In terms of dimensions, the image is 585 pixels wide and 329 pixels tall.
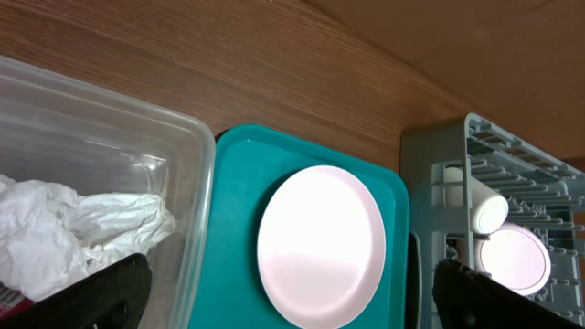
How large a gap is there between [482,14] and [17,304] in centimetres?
57.1

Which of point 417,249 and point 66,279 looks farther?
point 417,249

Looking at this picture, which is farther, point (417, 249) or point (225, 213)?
point (417, 249)

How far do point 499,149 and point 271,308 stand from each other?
45.2cm

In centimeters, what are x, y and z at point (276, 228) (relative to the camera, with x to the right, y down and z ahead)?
(-1.9, 7.1, 33.6)

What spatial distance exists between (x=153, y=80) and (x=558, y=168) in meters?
0.714

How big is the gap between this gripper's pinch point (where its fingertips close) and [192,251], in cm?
12.1

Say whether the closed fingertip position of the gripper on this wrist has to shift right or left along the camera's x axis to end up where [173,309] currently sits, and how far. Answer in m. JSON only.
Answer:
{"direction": "left", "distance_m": 0.076}

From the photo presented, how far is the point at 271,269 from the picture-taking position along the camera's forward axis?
12.80 inches

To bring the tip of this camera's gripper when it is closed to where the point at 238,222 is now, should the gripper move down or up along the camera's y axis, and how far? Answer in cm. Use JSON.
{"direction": "down", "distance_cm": 2.7}

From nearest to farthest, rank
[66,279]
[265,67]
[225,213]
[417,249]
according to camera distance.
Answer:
[66,279], [225,213], [265,67], [417,249]

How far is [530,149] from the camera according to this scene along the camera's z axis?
50.4 cm

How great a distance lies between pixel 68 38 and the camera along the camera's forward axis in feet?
0.869

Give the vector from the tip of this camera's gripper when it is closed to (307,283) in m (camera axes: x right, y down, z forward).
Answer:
(0.017, 0.105, 0.252)

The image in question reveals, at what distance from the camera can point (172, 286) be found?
0.681 ft

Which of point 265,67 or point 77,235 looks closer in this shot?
point 77,235

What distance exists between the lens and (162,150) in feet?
0.912

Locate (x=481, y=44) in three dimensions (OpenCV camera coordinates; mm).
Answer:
(289, -187, 452)

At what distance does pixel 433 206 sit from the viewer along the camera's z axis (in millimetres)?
413

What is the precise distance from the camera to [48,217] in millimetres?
184

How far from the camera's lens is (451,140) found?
0.415m

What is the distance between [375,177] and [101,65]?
354 mm

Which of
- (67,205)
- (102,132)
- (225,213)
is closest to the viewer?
(67,205)

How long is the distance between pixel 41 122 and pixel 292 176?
23.3 centimetres

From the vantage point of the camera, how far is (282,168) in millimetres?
355

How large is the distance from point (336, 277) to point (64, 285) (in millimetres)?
277

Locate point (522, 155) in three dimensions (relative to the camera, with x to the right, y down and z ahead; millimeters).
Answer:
(409, -18, 525)
